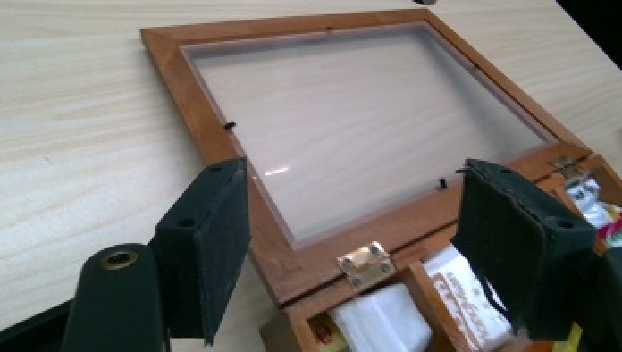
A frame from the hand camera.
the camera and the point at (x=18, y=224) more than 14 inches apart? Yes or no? no
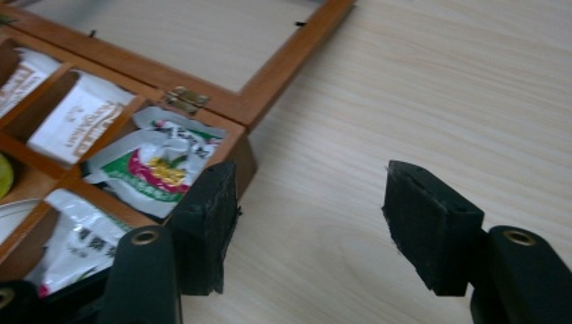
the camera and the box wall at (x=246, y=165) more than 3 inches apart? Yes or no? yes
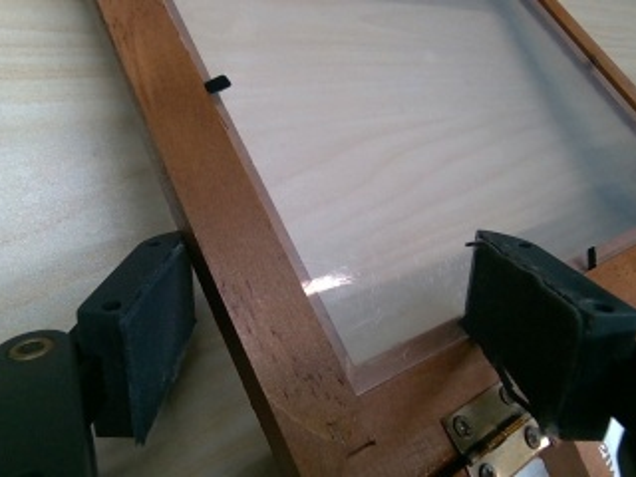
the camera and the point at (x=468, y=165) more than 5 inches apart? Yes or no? yes
